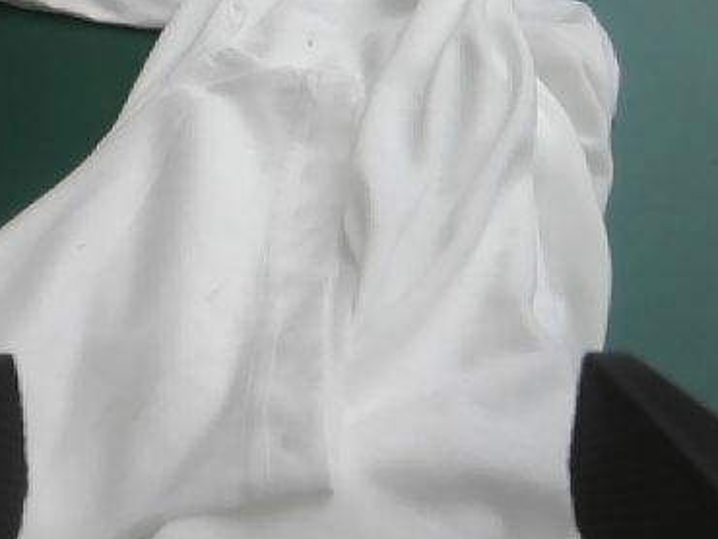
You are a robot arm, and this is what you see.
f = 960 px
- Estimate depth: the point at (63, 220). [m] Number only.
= 0.307
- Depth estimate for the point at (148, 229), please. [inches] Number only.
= 12.0
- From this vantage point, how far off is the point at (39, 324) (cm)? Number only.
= 27.8
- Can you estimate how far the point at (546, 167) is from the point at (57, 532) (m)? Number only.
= 0.192
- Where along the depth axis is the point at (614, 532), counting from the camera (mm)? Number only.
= 112
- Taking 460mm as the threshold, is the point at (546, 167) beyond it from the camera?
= no
